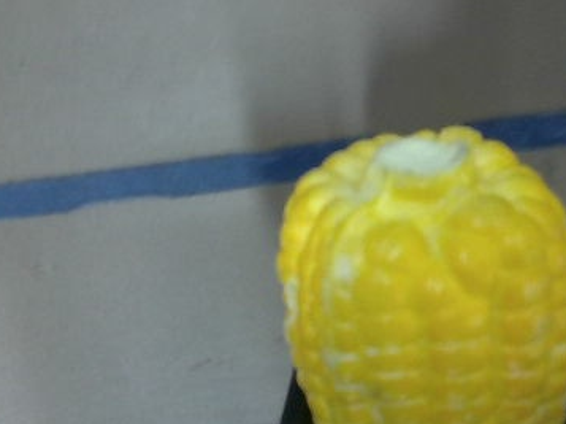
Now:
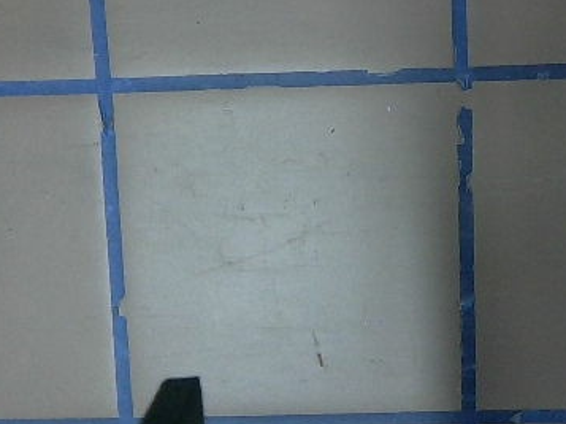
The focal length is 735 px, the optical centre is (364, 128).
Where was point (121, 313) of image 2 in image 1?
out of view
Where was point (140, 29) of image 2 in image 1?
out of view
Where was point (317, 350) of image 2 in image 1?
out of view
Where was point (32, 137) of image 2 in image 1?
out of view
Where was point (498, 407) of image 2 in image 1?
out of view
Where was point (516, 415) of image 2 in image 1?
out of view
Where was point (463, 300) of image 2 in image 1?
out of view
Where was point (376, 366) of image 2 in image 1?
out of view
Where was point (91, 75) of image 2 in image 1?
out of view
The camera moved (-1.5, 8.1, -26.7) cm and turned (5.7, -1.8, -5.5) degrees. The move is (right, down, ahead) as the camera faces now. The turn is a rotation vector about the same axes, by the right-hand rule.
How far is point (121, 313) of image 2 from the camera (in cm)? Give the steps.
In image 1: out of view, so can't triangulate
Estimated depth ≈ 50.9 cm
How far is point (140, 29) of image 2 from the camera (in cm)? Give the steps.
In image 1: out of view, so can't triangulate
Estimated depth ≈ 48.6 cm
